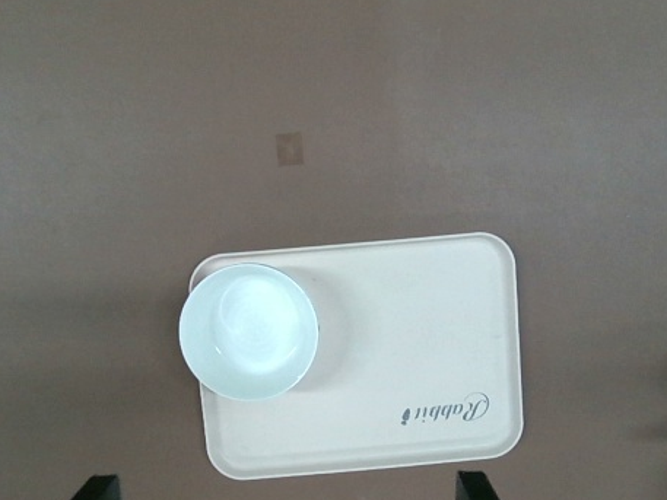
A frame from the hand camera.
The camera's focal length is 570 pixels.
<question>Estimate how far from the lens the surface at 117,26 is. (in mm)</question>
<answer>about 523 millimeters</answer>
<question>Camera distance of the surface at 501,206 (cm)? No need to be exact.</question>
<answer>about 54 centimeters</answer>
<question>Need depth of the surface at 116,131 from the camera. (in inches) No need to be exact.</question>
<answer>about 21 inches</answer>
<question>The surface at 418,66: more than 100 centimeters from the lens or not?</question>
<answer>nope</answer>
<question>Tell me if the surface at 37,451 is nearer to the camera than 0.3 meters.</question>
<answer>nope</answer>
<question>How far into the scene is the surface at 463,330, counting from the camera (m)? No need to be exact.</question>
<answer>about 0.54 meters</answer>
